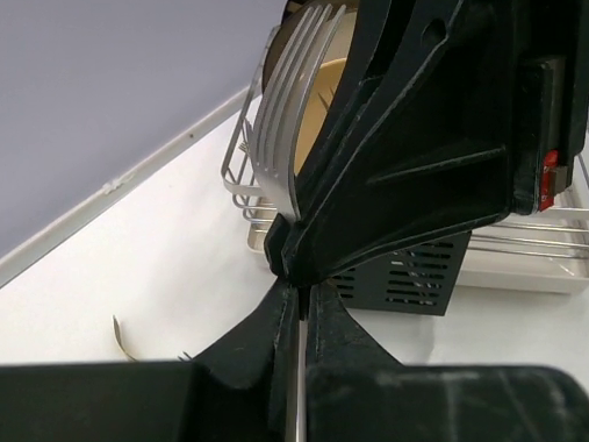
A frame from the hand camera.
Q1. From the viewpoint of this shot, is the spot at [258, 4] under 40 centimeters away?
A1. no

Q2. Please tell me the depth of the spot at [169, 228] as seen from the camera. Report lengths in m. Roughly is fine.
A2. 0.58 meters

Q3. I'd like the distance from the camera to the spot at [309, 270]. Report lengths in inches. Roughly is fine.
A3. 5 inches

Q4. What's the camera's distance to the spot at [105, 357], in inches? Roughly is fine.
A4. 19 inches

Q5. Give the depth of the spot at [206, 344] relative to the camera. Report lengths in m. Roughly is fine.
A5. 0.47 meters

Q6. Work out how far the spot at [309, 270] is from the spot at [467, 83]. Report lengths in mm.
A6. 76 millimeters

